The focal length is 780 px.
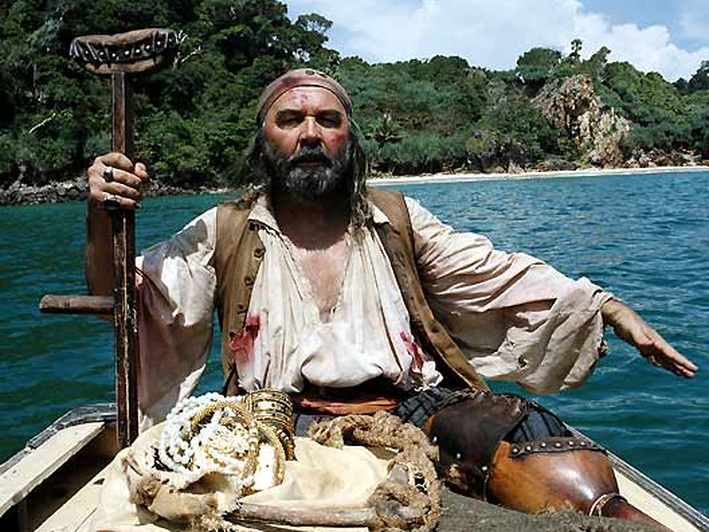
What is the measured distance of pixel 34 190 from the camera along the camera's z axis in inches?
1688

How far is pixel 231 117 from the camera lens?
50.5 metres

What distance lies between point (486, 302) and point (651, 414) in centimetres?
412

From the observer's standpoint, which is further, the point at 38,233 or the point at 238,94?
the point at 238,94

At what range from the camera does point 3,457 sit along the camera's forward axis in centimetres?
620

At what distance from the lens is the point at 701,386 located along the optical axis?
703cm

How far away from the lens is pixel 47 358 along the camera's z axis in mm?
9258

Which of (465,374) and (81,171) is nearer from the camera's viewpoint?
(465,374)

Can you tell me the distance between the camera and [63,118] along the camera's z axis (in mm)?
44256

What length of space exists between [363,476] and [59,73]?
158ft

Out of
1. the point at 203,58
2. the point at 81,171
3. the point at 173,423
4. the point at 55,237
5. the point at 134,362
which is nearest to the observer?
the point at 173,423

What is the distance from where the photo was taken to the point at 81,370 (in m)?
8.71

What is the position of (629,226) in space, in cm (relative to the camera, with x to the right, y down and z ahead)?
(734, -106, 2069)

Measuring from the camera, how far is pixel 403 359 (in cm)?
270

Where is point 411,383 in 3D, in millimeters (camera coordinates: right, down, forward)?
(204, 419, 2764)

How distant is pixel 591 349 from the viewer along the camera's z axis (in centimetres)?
280

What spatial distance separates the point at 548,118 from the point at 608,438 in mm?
64699

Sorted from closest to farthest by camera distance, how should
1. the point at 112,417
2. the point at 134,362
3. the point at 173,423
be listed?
the point at 173,423
the point at 134,362
the point at 112,417

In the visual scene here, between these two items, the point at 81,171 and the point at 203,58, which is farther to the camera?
the point at 203,58

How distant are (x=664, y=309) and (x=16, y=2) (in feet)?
168

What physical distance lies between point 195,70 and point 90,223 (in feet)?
177

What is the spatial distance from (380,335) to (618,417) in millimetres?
4345

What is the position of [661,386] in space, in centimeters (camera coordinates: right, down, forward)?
(283, 111, 712)
